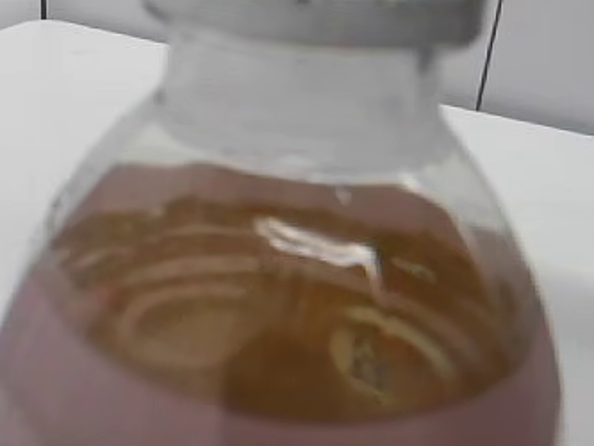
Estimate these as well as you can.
Q1. Pixel x=43, y=0 is how far from the camera in millimetres? No need to be exact.
A1. 712 mm.

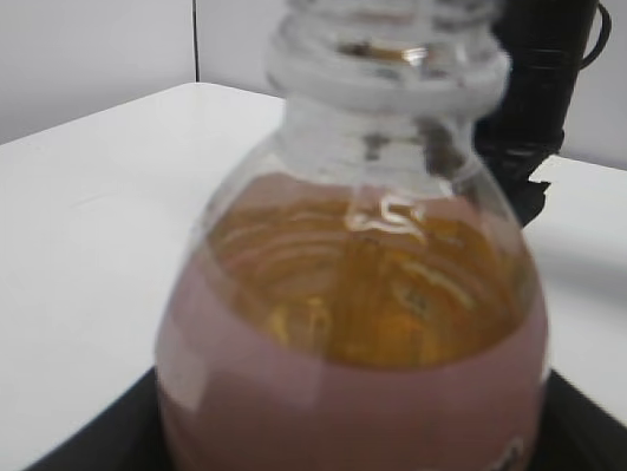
Q2. Pixel x=14, y=223 is how far from the camera in millimetres? No need to be exact.
A2. 381 mm.

